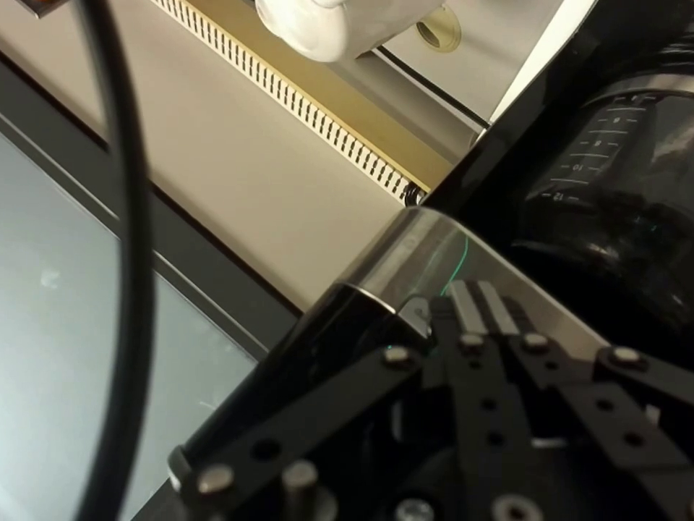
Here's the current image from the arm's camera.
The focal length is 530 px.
Q: the point at 520,281 further than 12 centimetres from cam
A: yes
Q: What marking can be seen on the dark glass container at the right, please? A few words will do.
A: White numbers and short lines
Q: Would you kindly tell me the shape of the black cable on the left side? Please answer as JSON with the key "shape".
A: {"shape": "curved"}
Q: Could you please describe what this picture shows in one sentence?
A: A tilted close-up shows black gripper parts with screws in front of a shiny black appliance with a metallic band and a dark glass jug, with a black cable and a pale wall nearby.
Q: Which is nearest the camera out of the point at 397,129 and the point at 637,202?
A: point at 637,202
Q: So how far away from us is the wall at 259,189 in this picture (cm)? Number only.
A: 71.3
